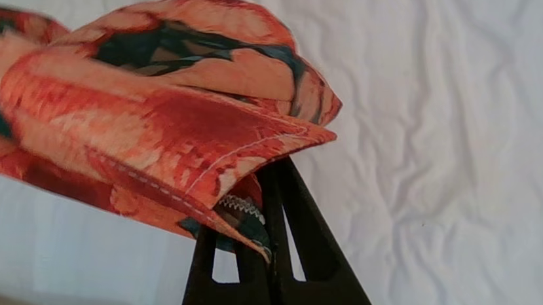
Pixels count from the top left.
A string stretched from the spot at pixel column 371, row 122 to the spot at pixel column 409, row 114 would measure 2.0 in.
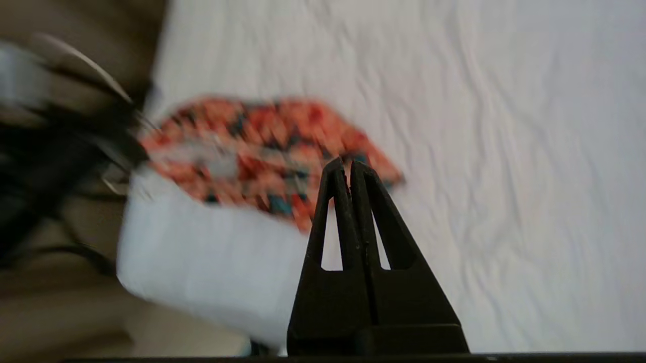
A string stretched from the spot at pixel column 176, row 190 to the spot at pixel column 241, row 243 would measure 9.3 in.
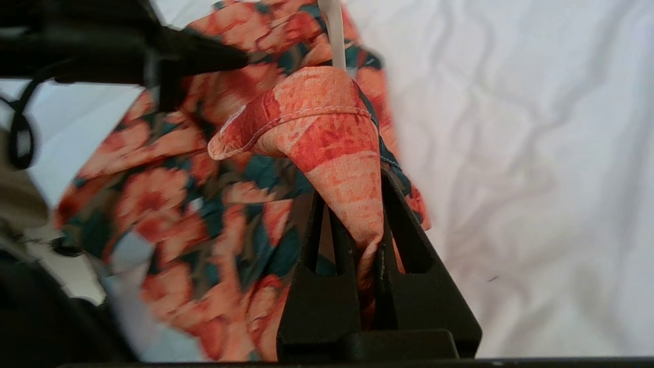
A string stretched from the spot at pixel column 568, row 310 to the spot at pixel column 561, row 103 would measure 6.6 in.
